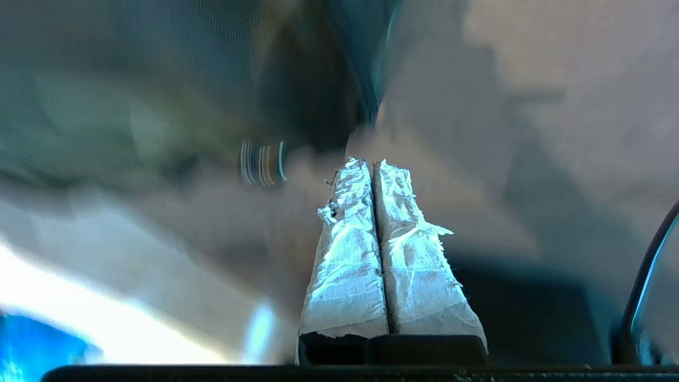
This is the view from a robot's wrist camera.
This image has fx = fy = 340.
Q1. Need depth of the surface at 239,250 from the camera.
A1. 612 mm.

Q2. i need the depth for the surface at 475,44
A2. 275 mm.

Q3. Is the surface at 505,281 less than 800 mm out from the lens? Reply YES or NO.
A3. YES.

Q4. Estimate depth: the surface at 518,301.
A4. 516 mm.

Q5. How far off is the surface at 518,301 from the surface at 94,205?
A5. 717 mm.

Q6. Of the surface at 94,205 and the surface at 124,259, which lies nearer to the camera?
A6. The surface at 94,205.

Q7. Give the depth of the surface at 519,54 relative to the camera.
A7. 274 mm.

